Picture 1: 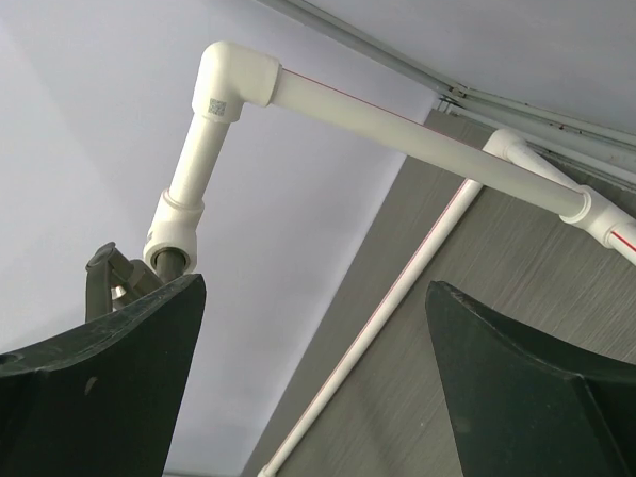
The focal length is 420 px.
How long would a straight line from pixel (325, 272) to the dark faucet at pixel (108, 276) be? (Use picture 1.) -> 29.0 inches.
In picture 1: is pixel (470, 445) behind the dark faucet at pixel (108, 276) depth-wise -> Nope.
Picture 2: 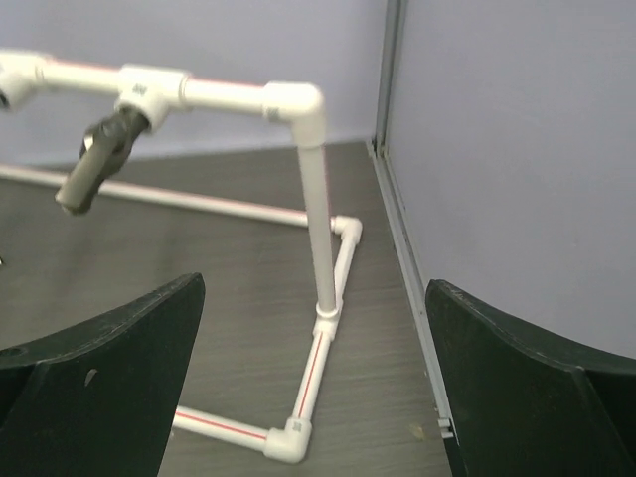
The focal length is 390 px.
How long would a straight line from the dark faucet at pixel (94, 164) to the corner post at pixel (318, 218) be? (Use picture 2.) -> 8.8 inches.
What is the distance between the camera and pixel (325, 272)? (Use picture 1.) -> 37.4 inches.
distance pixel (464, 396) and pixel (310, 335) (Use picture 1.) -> 37.0 inches.
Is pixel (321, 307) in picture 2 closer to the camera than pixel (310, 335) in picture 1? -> Yep.
